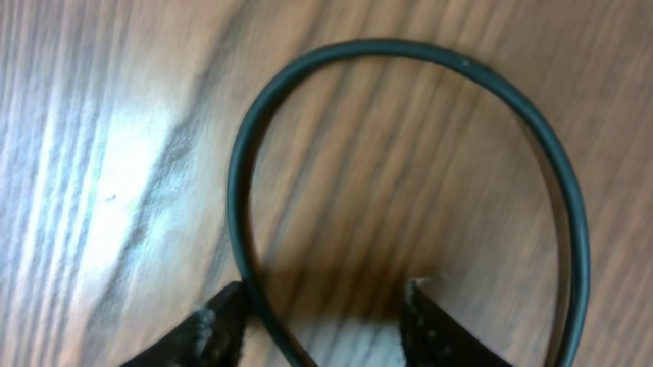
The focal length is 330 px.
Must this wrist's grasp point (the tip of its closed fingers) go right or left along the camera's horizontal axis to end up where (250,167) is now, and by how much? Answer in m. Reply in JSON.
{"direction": "left", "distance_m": 0.020}

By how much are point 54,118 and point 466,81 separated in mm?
111

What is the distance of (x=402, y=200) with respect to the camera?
0.093 metres

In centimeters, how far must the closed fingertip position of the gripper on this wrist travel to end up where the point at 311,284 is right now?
0.6

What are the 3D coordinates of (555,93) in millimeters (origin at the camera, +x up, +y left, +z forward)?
(25, -62, 89)

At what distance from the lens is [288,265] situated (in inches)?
3.77

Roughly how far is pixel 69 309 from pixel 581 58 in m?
0.161

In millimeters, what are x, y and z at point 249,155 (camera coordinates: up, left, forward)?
(8, 21, 90)

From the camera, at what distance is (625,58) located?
0.289 ft

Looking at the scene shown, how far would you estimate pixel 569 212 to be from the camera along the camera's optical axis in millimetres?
94

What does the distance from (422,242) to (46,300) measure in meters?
0.111

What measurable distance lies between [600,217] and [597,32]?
0.169ft

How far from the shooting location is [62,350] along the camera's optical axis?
0.099 meters

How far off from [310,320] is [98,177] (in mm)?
72

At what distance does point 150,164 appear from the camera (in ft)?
0.296

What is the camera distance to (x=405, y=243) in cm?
9.5

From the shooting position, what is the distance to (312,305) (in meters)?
0.098

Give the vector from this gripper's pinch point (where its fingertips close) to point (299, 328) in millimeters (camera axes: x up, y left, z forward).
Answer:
(-10, 8, 4)

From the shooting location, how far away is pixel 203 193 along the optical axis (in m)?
0.092

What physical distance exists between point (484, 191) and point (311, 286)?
0.185 ft

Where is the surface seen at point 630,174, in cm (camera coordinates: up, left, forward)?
(0.3, -8.6, 9.3)
